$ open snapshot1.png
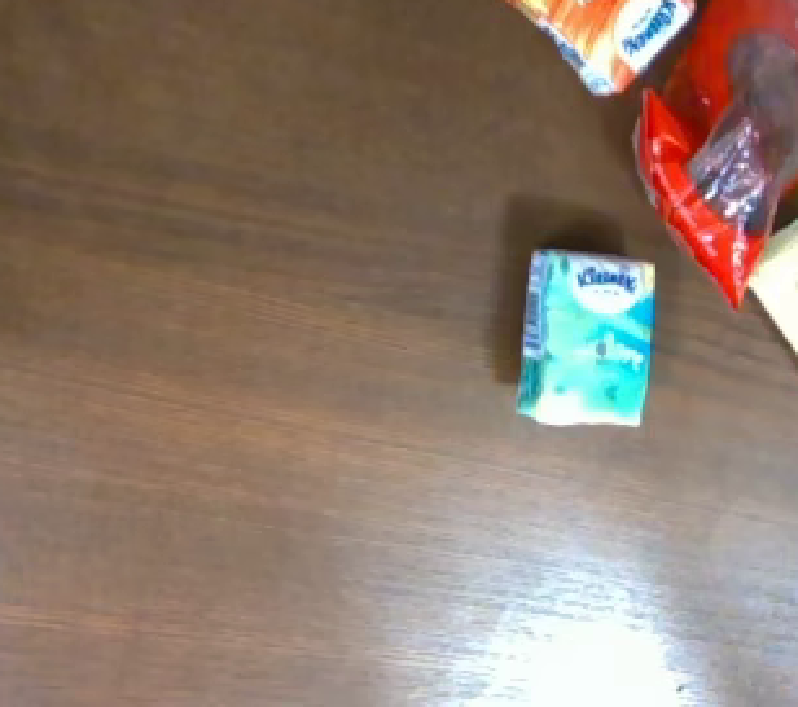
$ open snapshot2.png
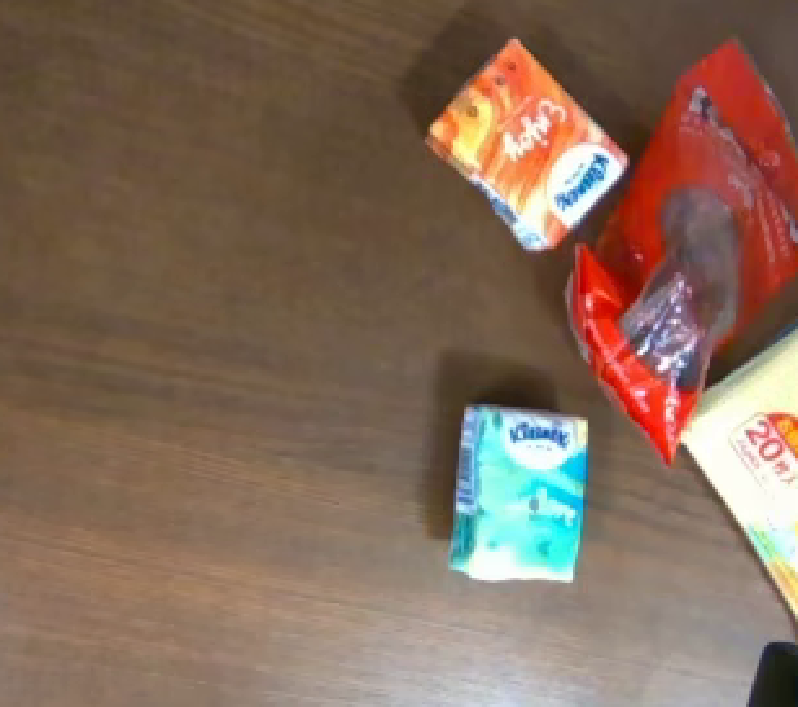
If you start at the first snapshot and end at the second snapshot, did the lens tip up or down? up
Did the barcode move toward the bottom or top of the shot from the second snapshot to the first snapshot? top
